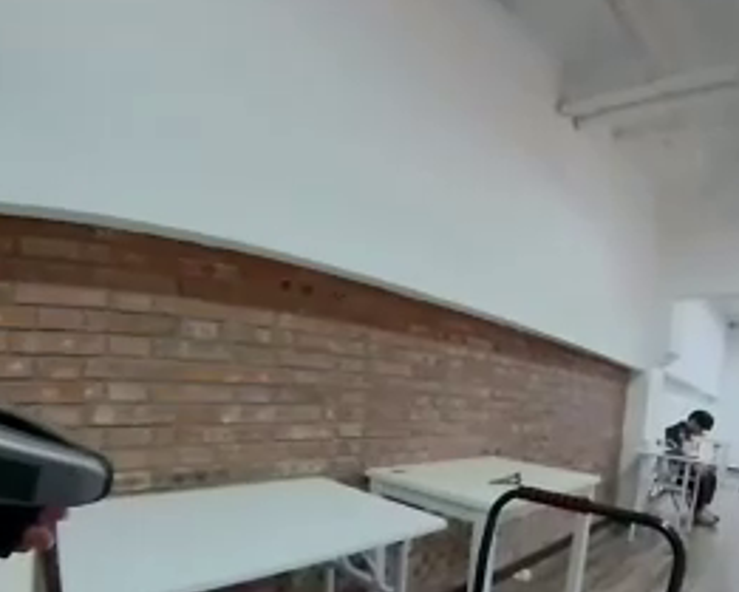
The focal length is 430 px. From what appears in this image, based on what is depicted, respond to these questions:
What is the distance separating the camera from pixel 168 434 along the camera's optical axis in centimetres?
110.7

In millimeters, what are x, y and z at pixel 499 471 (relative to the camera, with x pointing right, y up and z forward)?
(519, -685, 1545)

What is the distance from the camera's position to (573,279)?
7.722 feet

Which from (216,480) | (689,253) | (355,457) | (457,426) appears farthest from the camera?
(689,253)

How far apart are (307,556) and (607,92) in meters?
2.660

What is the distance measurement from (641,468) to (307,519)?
3.388 meters

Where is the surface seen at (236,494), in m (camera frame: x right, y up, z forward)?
(-0.390, -0.524, 1.090)

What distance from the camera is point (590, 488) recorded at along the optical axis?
4.726 feet

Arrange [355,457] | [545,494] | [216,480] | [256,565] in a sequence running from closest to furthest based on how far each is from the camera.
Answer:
[256,565] → [545,494] → [216,480] → [355,457]

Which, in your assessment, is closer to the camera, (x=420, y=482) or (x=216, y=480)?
(x=216, y=480)

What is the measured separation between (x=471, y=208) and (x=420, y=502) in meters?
1.202

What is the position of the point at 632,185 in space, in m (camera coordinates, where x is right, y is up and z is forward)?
(2.016, 1.003, 3.148)

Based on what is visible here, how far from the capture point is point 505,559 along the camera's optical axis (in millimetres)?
1973

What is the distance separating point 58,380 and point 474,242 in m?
1.517

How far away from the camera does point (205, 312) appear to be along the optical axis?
1.238 m

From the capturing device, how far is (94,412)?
1009 millimetres

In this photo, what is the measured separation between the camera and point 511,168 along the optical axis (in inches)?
79.87

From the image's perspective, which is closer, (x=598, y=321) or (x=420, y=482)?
(x=420, y=482)

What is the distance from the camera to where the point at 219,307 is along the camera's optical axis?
1267mm

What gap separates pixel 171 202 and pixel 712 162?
412.1 cm

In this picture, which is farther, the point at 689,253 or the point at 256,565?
the point at 689,253

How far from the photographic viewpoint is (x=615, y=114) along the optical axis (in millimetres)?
2372

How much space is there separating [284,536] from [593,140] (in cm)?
298.3
